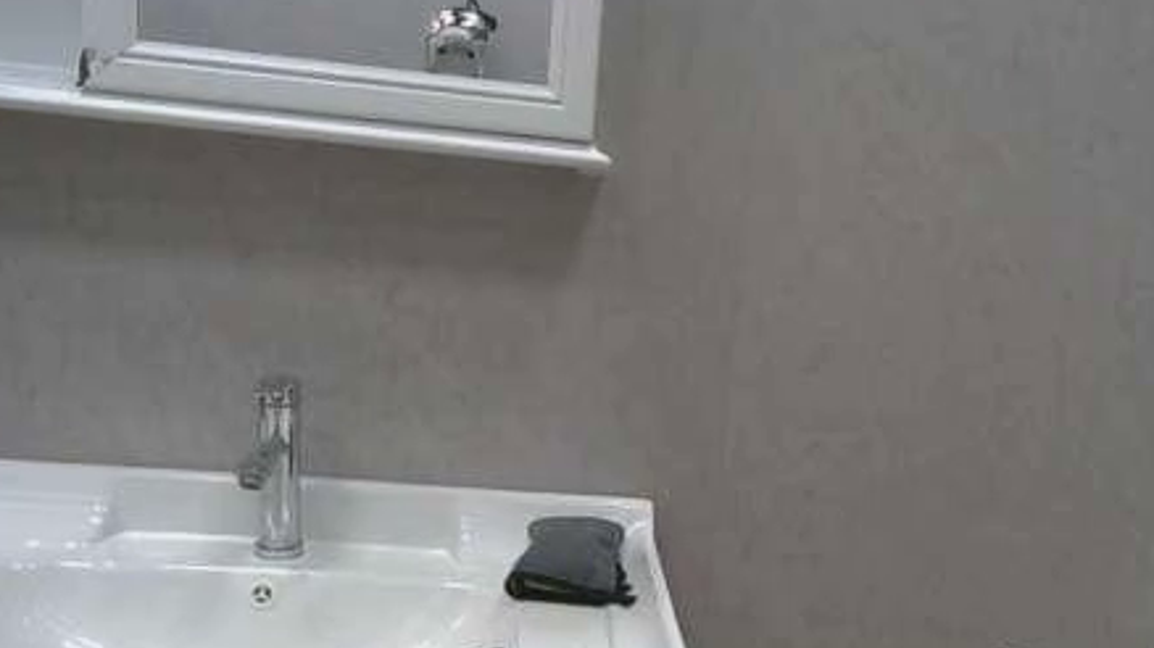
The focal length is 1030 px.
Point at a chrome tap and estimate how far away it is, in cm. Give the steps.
Pixel: (272, 472)
Edges: (266, 378), (269, 557)
Apparent size = sqrt((269 - 266)^2 + (557 - 378)^2) = 179 px
Actual size: about 19.0 cm
Depth = focal length * actual size / apparent size = 1030 * 19.0 / 179 = 109.3 cm
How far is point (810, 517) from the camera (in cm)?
121.7
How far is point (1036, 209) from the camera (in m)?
1.181
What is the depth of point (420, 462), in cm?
114.2
